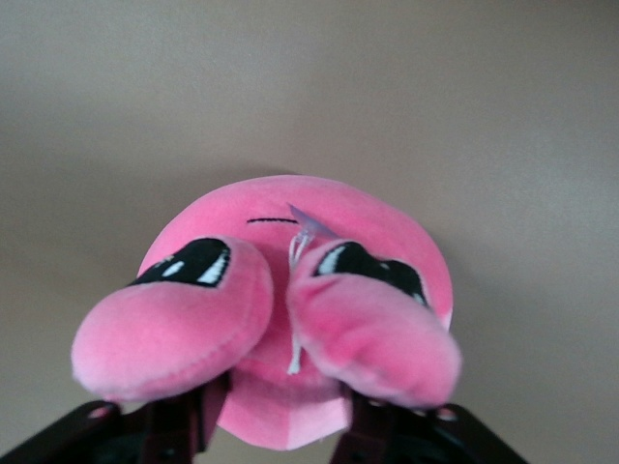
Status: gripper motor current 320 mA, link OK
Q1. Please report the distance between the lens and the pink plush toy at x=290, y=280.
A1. 0.137 m

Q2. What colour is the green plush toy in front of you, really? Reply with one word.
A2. Pink

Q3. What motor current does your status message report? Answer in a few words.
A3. 320 mA

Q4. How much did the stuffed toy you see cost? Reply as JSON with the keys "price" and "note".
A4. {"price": null, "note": "I can't tell the price from the photo"}

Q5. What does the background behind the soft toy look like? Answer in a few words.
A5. A plain, greyish-beige surface

